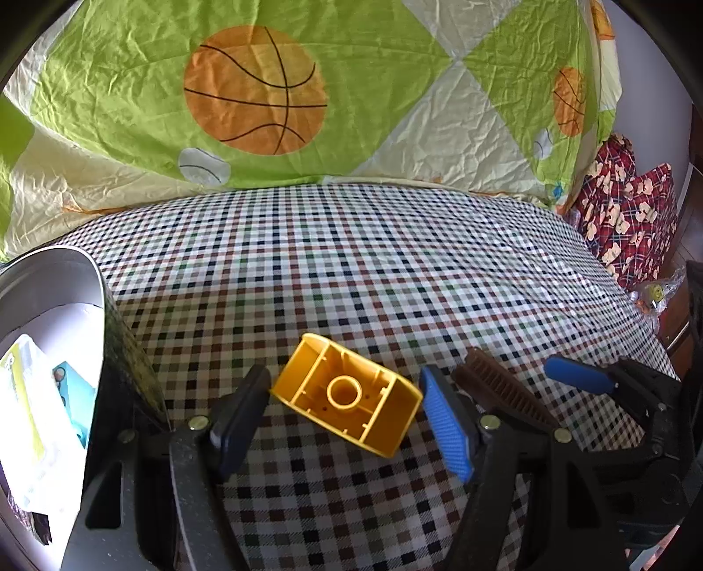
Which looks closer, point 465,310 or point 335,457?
point 335,457

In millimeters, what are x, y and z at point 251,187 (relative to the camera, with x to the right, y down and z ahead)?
(-118, -146, 311)

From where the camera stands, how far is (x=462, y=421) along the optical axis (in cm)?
7.3

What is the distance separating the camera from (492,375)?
0.467ft

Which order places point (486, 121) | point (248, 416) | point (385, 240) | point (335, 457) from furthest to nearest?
point (486, 121)
point (385, 240)
point (335, 457)
point (248, 416)

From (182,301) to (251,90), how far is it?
221 mm

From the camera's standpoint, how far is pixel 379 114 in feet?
0.87

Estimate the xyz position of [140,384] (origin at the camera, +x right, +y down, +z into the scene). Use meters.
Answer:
(-0.092, 0.038, 0.092)

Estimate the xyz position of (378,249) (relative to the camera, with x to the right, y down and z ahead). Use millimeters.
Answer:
(32, -47, 245)

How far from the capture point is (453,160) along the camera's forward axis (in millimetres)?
341

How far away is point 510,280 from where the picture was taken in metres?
0.24

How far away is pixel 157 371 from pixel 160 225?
18.6 cm

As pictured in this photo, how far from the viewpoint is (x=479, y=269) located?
0.24m

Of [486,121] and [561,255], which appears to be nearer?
[486,121]

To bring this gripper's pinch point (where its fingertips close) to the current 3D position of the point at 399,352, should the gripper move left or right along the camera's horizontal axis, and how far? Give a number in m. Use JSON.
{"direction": "right", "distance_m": 0.036}

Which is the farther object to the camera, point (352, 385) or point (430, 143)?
point (430, 143)

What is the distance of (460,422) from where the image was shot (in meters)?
0.07

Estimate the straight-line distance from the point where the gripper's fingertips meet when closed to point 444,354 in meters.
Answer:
0.08

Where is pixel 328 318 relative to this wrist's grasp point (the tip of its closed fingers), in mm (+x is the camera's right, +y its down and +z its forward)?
(-10, -23, 50)

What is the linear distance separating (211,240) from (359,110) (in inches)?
8.64

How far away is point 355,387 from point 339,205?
9.47 inches

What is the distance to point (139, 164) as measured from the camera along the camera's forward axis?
8.73 inches

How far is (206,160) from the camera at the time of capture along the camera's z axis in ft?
0.84

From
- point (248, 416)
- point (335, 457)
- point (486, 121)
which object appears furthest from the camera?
point (486, 121)

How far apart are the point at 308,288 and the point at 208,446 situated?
5.71 inches

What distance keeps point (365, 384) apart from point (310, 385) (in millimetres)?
22

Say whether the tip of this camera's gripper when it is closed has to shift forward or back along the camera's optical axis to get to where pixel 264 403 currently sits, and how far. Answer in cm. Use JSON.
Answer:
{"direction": "back", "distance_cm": 3.3}
